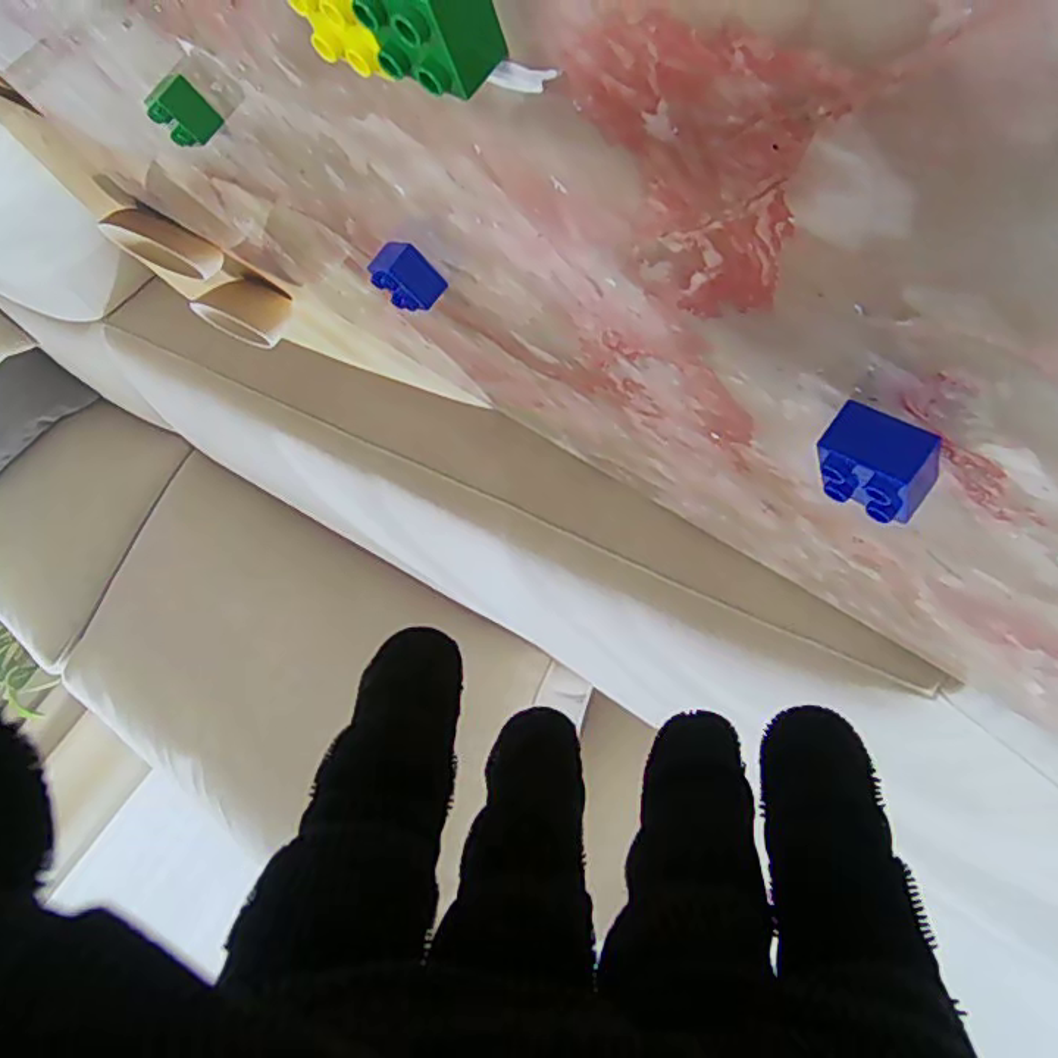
If a cover slid in from the right edge of the image, would the green brick at (451, 46) be hidden before or after the offset blue brick at (876, 450)?
A: before
B: after
B
A cursor meant for the offset blue brick at (876, 450) was placed on the green brick at (451, 46) by mistake. Which direction, as seen in this photo, corrects it: left or right?
A: right
B: left
A
